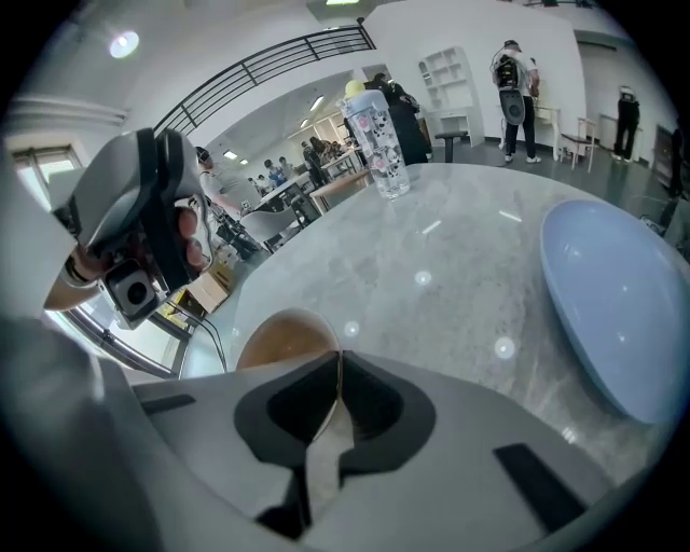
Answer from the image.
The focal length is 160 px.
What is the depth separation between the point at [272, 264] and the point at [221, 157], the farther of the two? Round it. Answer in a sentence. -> Seen from the camera, the point at [221, 157] lies further off than the point at [272, 264] by about 282 cm.
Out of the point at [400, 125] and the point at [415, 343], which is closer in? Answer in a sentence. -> In the depth comparison of the point at [400, 125] and the point at [415, 343], the closer one is the point at [415, 343].
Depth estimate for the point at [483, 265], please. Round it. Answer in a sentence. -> In camera coordinates, the point at [483, 265] has a depth of 15 cm.
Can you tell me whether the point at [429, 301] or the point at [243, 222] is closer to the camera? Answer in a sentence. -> Looking at the point at [429, 301] and the point at [243, 222], what sits nearer the lens is the point at [429, 301].
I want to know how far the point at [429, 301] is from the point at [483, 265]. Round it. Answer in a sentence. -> The distance from the point at [429, 301] to the point at [483, 265] is 8 cm.
